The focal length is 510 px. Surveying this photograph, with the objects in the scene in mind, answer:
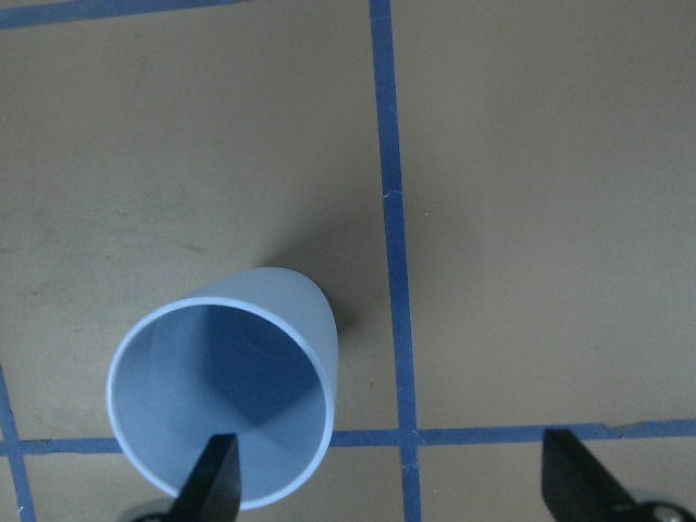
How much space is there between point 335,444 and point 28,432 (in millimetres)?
183

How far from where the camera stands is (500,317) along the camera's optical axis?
0.871ft

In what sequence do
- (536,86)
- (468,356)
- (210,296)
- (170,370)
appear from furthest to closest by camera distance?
(468,356) > (536,86) > (170,370) > (210,296)

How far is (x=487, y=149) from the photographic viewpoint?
250mm

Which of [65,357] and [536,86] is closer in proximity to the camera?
[536,86]

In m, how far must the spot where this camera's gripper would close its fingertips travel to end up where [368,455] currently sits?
0.136

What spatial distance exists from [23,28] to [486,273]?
26.7cm

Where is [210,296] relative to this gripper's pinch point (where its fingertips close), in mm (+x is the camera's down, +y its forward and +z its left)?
(-46, 4, 57)

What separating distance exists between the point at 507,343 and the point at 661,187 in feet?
0.354

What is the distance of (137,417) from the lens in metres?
0.183

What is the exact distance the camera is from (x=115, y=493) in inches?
11.93

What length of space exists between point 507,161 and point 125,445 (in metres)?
0.207

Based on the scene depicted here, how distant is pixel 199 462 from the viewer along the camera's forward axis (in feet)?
0.420

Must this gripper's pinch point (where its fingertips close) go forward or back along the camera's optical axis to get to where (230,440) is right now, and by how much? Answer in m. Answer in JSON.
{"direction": "back", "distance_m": 0.020}

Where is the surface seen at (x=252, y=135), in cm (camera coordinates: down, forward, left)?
(-6.4, 25.6, 4.9)

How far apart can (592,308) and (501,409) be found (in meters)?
0.072

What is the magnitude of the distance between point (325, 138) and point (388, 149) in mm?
32

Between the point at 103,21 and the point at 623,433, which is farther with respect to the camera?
the point at 623,433

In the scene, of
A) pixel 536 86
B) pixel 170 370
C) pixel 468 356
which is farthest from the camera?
pixel 468 356

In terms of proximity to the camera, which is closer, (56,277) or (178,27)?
(178,27)

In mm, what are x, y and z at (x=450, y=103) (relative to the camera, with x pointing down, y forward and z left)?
(-77, 247, -49)

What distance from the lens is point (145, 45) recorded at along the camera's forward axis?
0.825ft

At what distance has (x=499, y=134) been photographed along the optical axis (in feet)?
0.815

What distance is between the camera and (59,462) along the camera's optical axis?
30.2 cm

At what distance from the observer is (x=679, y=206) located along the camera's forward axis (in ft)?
0.817

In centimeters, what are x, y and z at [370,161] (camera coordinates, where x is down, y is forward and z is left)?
(-5.0, 25.5, -1.0)

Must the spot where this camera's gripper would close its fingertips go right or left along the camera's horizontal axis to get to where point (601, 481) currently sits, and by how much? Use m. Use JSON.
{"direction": "right", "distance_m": 0.045}
